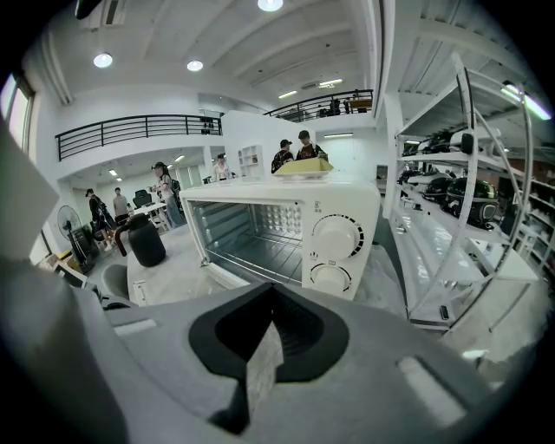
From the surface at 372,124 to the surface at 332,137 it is 1.50 m.
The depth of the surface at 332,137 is 4.22 m.
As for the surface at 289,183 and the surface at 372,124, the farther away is the surface at 372,124.
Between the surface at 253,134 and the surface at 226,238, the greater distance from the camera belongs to the surface at 253,134.
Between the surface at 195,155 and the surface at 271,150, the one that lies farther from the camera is the surface at 195,155.
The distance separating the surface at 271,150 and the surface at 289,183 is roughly 4.25 m.
